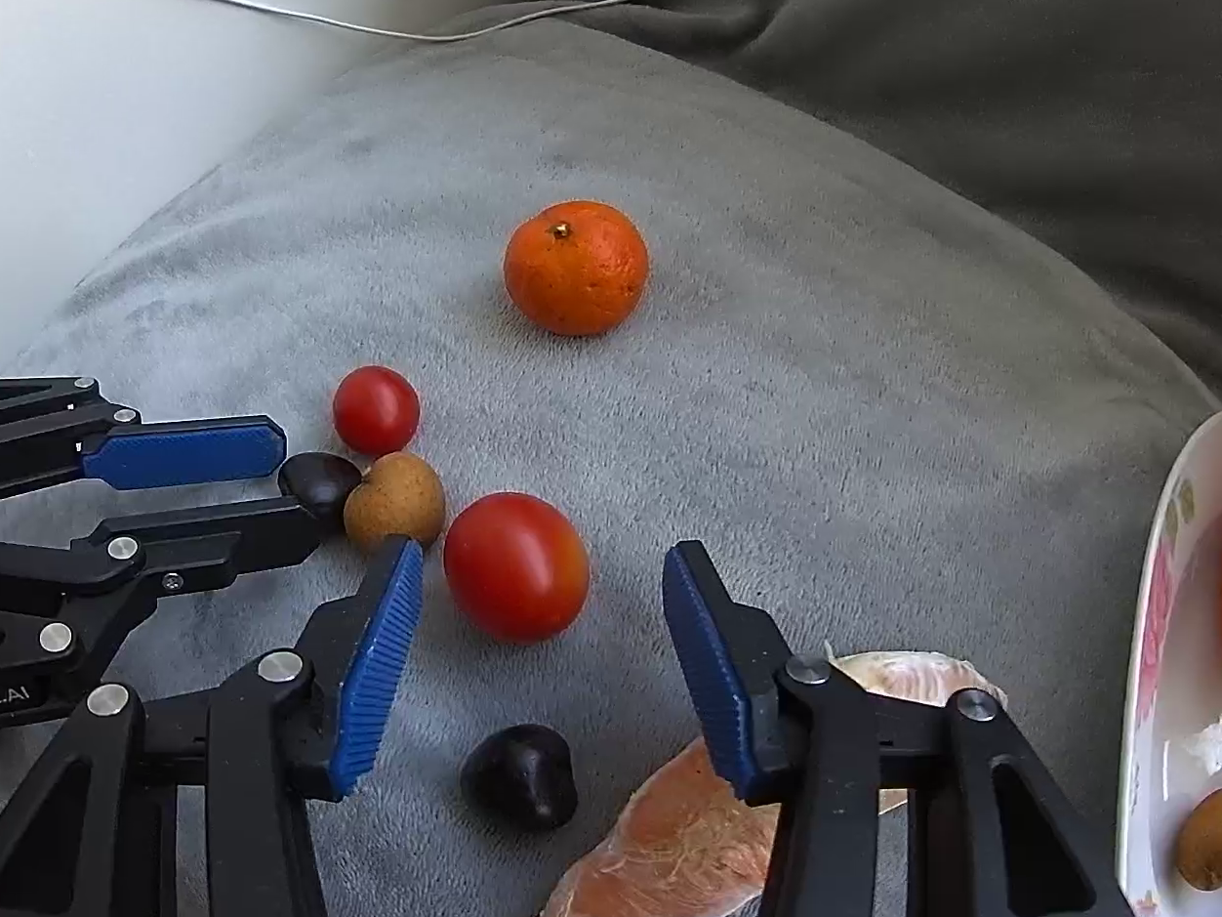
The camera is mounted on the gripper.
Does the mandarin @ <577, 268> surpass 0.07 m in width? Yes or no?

No

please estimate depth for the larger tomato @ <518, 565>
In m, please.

0.117

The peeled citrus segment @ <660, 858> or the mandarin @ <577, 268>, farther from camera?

mandarin

